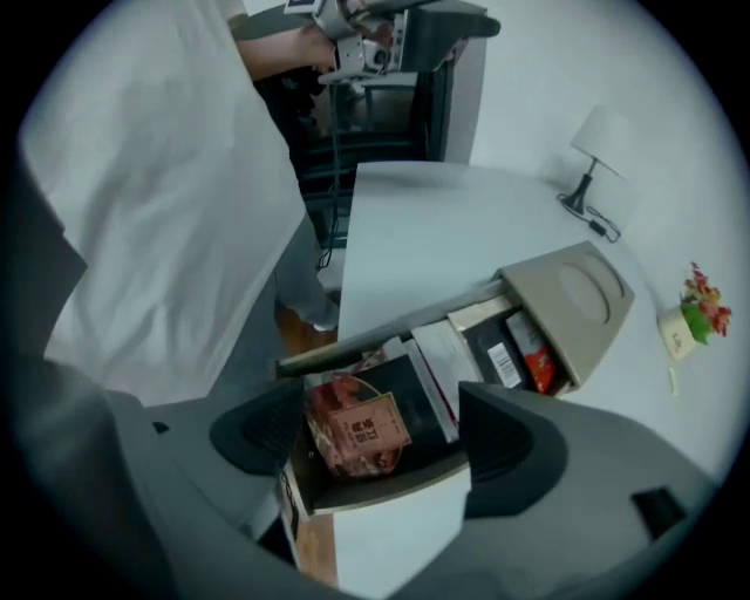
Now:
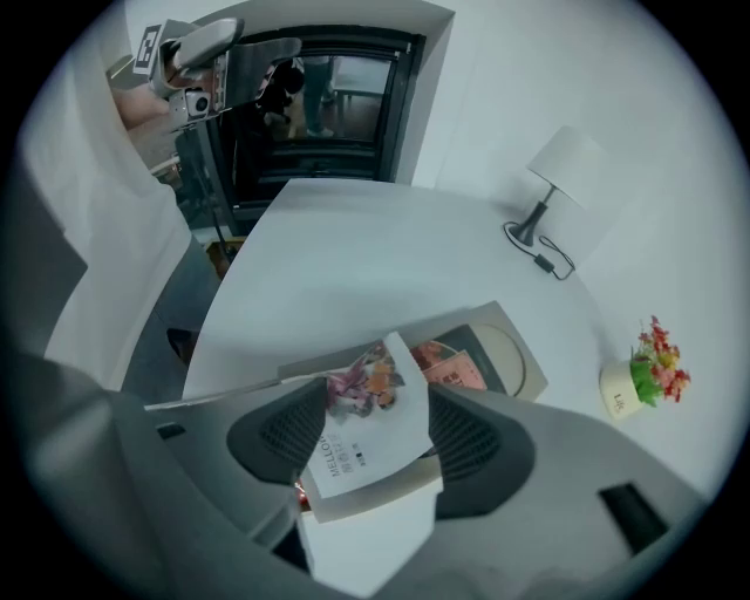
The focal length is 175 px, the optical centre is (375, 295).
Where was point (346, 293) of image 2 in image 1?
[472, 243]
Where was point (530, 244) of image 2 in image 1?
[582, 212]
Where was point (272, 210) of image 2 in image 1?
[360, 186]
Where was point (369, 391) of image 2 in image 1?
moved
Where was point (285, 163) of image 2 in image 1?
[324, 159]
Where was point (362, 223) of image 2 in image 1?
[452, 194]
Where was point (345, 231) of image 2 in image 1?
[442, 200]
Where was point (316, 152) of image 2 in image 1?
[353, 147]
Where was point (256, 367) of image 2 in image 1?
[424, 302]
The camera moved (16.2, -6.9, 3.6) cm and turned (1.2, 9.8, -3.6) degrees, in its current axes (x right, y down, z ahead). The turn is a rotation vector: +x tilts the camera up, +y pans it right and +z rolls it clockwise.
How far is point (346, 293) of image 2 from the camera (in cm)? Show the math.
Same point in image 1: (472, 243)
Lens distortion: too large to triangulate
Depth by eye ≈ 25.5 cm
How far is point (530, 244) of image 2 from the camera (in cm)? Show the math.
Same point in image 1: (582, 212)
Lens distortion: too large to triangulate
Depth by eye ≈ 44.2 cm
